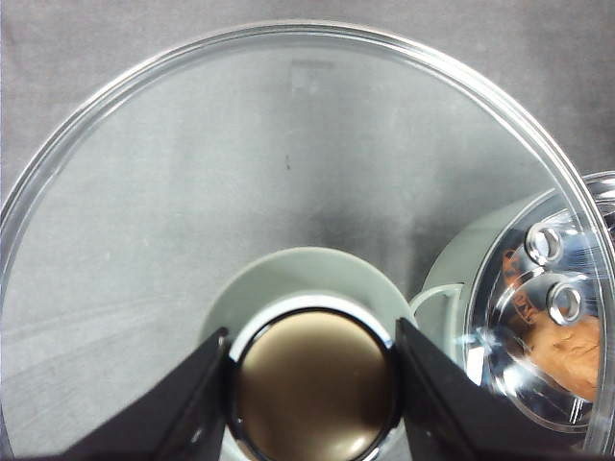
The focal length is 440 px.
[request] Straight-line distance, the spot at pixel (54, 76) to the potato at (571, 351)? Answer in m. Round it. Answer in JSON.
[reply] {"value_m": 0.53}
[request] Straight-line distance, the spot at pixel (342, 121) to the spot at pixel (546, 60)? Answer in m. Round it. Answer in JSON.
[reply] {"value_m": 0.23}
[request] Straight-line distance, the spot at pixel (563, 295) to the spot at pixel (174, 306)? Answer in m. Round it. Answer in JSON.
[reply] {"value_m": 0.32}
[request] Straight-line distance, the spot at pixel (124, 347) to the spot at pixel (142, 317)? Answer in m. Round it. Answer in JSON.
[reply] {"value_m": 0.03}
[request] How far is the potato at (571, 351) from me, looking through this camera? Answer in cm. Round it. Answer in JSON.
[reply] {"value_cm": 30}
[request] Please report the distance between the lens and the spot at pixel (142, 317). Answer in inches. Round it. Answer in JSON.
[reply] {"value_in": 16}
